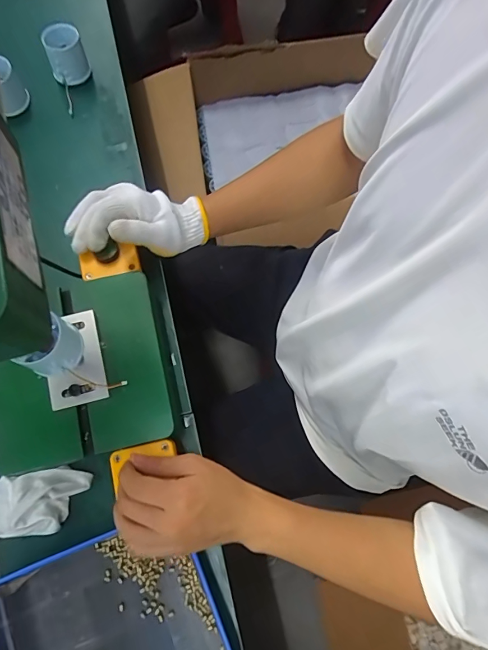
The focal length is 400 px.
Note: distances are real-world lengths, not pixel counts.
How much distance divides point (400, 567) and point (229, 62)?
1.170 m

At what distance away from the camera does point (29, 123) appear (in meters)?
0.611

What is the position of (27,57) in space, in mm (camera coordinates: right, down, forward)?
(-492, -603, 925)

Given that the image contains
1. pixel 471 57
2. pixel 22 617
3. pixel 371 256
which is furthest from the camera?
pixel 22 617

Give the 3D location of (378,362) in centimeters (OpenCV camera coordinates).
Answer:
(11.3, 3.3, 34.6)

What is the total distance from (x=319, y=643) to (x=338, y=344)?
94.8 centimetres

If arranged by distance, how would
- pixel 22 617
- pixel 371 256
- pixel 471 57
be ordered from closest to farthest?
pixel 471 57 → pixel 371 256 → pixel 22 617

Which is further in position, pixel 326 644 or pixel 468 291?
pixel 326 644

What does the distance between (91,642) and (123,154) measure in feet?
2.027

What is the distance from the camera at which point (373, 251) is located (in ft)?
1.151

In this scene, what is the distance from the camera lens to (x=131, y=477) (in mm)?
339

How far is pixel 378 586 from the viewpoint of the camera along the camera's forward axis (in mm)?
358

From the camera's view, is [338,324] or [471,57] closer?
[471,57]

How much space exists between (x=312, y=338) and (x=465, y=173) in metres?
0.254

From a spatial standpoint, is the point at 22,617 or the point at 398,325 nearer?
the point at 398,325

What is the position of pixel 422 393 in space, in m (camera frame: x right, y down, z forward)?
(0.125, 0.049, 0.290)

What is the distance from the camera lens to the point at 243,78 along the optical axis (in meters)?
1.139

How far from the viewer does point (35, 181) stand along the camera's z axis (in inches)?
22.23

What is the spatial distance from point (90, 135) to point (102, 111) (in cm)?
5.0

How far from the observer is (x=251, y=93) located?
1.206 metres

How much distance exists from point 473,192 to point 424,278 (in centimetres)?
6.1

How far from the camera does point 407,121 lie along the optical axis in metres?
0.295

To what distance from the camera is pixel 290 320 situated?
0.605m
